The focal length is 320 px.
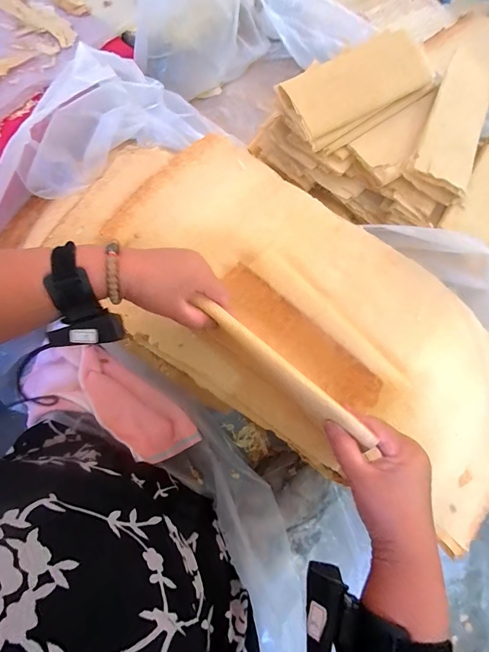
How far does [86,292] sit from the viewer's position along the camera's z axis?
31.4cm

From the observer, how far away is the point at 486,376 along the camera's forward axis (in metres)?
0.45

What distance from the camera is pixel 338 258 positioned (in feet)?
1.56

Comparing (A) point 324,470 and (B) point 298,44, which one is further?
(B) point 298,44

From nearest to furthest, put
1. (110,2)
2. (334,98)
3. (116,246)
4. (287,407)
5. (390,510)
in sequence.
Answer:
(390,510)
(116,246)
(287,407)
(334,98)
(110,2)

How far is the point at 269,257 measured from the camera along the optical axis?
45.6 cm

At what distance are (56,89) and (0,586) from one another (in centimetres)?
56.8

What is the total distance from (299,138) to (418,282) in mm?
303

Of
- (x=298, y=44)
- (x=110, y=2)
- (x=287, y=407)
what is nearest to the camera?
(x=287, y=407)

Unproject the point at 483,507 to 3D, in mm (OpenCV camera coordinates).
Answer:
(327, 248, 440)

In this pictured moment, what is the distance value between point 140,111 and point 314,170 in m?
0.31

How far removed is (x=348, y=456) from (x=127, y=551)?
20.5cm

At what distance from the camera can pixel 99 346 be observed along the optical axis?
0.52 m

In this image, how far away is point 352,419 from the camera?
312mm

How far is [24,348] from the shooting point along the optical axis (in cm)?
62.5

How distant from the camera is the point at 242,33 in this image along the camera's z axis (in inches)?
27.51

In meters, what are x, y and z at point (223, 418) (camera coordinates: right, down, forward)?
(-0.037, 0.162, 0.563)

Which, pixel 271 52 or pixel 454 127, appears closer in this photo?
pixel 454 127

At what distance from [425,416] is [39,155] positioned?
688 mm

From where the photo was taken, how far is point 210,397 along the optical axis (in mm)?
518

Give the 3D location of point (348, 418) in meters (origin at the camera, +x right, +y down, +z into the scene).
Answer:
(0.102, 0.090, 0.314)

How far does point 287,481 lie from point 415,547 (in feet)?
0.82

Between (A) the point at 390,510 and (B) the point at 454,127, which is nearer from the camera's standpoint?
(A) the point at 390,510
